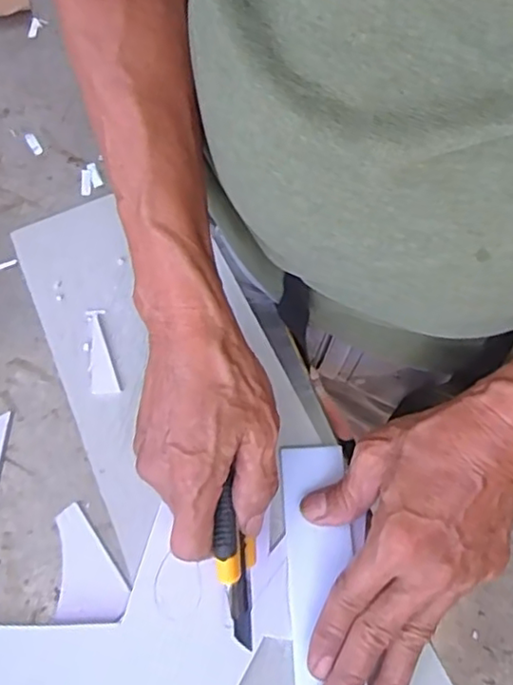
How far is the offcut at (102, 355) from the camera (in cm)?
42.8
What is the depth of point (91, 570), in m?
0.368
